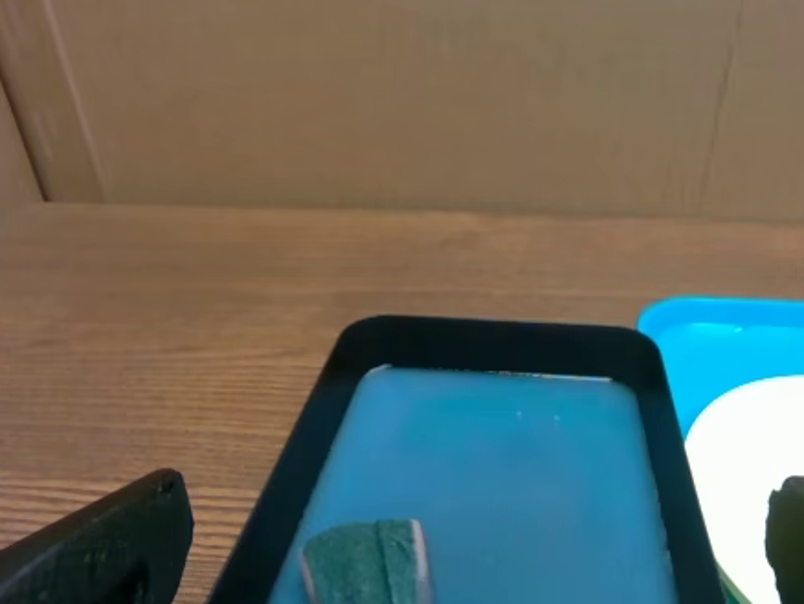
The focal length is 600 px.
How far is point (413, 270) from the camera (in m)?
0.507
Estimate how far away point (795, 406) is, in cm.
32.7
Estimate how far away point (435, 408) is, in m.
0.350
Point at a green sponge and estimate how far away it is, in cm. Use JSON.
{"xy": [366, 568], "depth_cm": 23.4}
